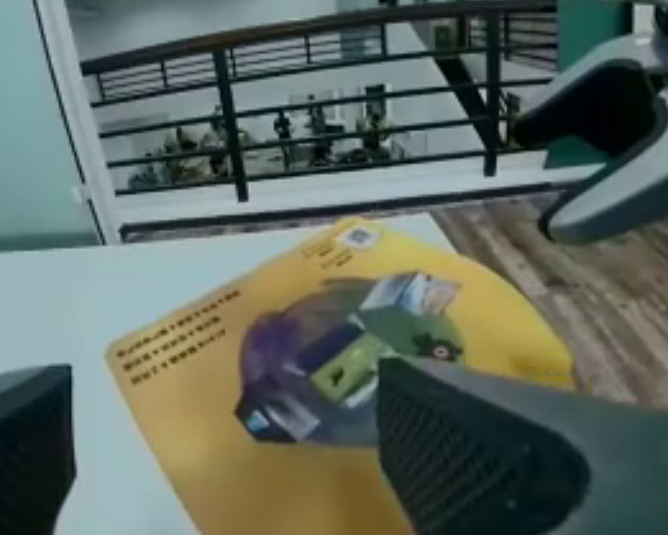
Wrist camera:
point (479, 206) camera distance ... 197.2 cm
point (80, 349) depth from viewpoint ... 26.4 cm
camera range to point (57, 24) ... 112.1 cm
